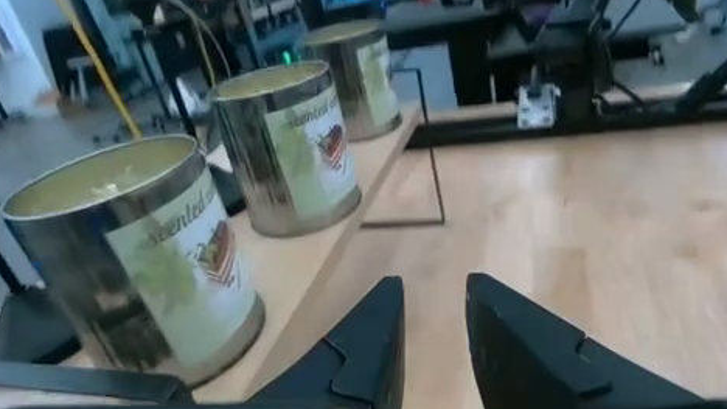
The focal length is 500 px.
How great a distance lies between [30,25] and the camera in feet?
16.257

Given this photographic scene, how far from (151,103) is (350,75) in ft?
16.649

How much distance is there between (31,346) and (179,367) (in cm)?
9.8

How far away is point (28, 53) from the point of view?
5.025 metres

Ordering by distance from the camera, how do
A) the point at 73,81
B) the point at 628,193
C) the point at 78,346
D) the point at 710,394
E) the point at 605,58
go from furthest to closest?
the point at 73,81 → the point at 605,58 → the point at 628,193 → the point at 710,394 → the point at 78,346

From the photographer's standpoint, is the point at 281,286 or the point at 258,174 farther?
the point at 258,174

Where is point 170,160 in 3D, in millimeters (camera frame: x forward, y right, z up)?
(225, -85, 19)

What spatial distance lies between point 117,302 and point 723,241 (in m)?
0.483

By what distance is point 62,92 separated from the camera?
197.08 inches

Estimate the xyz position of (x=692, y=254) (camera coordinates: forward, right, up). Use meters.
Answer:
(0.431, 0.291, -0.044)

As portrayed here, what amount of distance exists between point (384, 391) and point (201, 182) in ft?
0.509

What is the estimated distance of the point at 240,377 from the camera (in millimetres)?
213

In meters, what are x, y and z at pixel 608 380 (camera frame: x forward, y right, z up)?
(0.061, 0.030, -0.022)

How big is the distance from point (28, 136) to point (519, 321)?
6.098 m

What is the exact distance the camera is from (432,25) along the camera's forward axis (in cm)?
105.0

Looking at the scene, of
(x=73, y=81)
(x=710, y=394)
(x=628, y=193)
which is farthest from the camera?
(x=73, y=81)

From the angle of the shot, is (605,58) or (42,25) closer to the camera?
(605,58)

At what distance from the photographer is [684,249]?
0.438 metres

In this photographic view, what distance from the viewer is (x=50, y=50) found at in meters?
4.814

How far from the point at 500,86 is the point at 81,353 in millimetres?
975

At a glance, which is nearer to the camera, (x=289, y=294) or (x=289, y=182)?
(x=289, y=294)

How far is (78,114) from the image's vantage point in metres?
5.355

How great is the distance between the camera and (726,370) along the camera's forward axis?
32.2 centimetres
